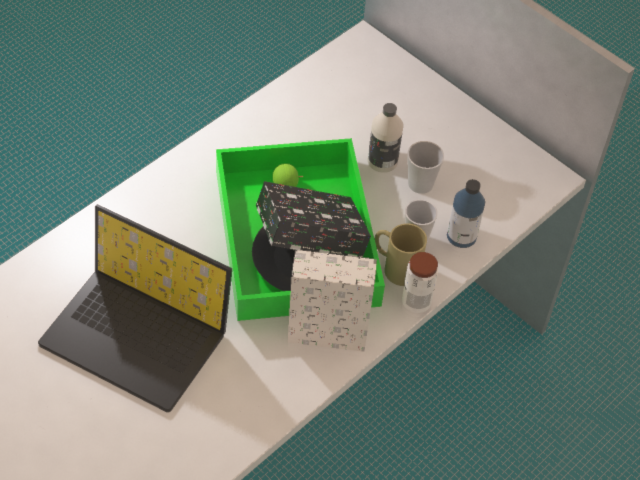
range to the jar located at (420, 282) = 2.67 m
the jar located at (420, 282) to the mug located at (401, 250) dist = 0.17 m
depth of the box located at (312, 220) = 2.69 m
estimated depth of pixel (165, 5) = 4.19 m
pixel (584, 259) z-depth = 3.67 m
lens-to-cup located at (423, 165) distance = 2.96 m
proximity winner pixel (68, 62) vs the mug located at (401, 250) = the mug located at (401, 250)
